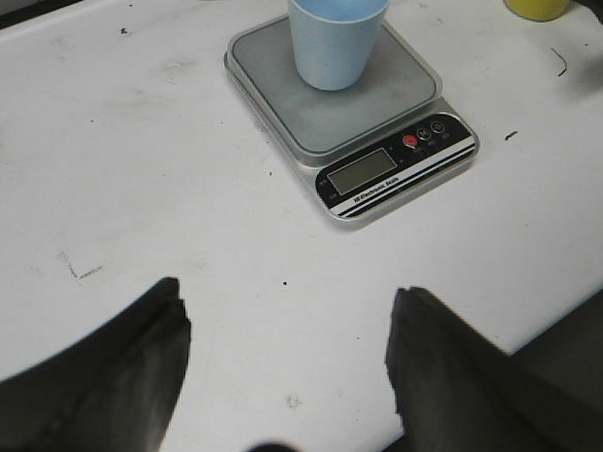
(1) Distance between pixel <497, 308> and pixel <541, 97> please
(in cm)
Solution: ~21.5 cm
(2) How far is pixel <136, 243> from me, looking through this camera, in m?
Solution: ~0.386 m
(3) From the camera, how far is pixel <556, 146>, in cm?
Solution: ~44.1 cm
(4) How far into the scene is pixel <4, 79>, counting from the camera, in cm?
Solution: ~45.1 cm
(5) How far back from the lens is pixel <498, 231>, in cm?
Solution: ~40.2 cm
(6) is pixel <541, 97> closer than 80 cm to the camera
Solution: Yes
